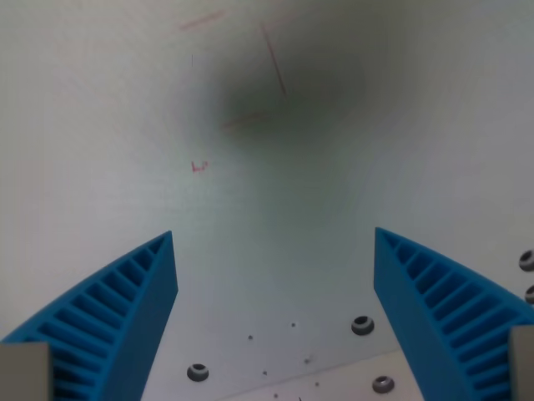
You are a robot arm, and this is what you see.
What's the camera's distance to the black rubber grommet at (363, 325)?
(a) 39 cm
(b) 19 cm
a
